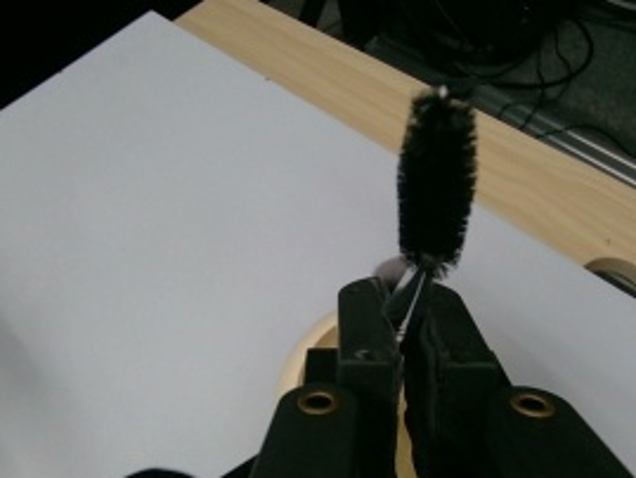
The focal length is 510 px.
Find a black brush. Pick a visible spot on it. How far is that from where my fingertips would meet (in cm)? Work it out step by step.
Where the fingertips would meet: pixel (382, 321), depth: about 11.2 cm
Black brush: pixel (436, 181), depth: about 8.6 cm
Forward = object depth - fingertip depth = 8.6 - 11.2 = -2.6 cm
Right of the fingertips: about 0.7 cm
Down from the fingertips: about -2.5 cm
Total distance = sqrt(forward^2 + right^2 + down^2) = sqrt((-2.6)^2 + 0.7^2 + (-2.5)^2) = 3.7 cm
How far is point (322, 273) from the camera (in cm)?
36.1
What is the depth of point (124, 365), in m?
0.351
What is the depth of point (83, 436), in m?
0.330
